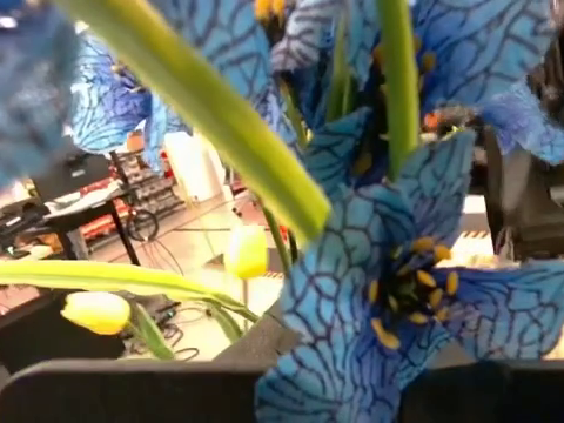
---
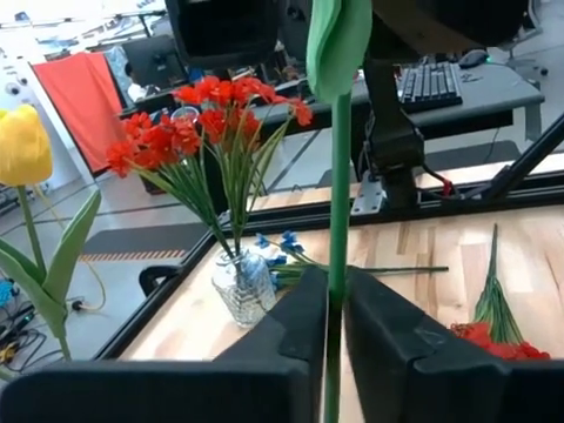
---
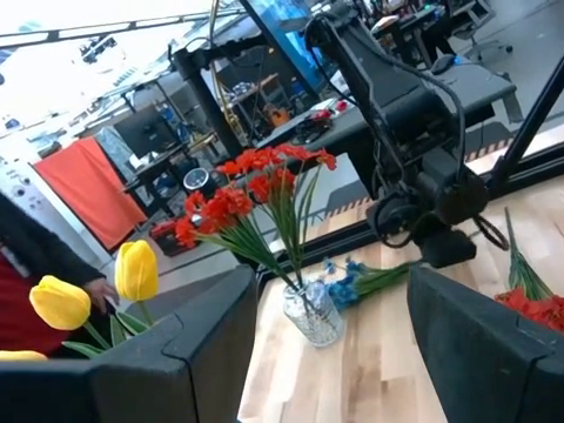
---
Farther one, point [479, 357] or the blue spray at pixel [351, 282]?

The blue spray at pixel [351, 282] sits farther back.

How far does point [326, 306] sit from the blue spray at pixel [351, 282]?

I get 8 cm.

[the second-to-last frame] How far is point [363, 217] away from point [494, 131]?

That's roughly 49 cm.

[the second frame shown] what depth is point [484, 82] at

I'd say 102 cm.

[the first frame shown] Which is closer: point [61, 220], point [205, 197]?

Closer: point [61, 220]

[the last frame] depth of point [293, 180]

I'd estimate 55 cm.

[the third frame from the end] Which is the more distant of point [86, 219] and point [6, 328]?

Point [86, 219] is further.

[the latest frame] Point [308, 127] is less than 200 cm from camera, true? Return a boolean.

True

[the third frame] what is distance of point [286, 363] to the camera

The camera is 59 cm from point [286, 363].

